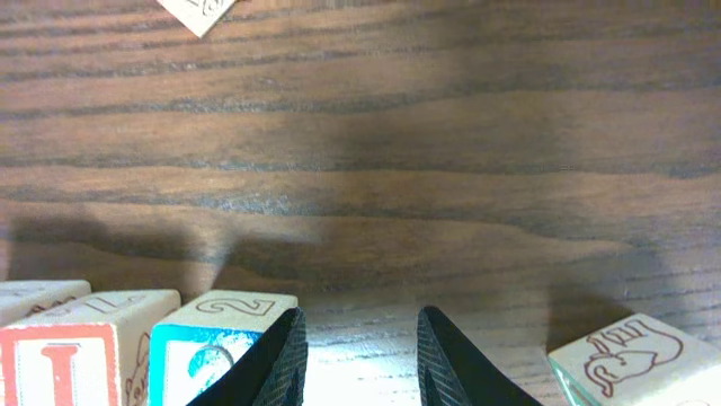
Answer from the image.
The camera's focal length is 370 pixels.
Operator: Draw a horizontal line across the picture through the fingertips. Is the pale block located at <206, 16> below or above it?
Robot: Above.
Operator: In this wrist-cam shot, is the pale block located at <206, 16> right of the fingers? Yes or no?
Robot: No.
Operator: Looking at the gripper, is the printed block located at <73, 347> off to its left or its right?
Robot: Left.
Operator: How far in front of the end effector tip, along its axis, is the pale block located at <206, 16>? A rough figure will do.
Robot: 0.06 meters.
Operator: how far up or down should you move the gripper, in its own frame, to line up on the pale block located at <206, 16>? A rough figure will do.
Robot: Up 0.08 meters.
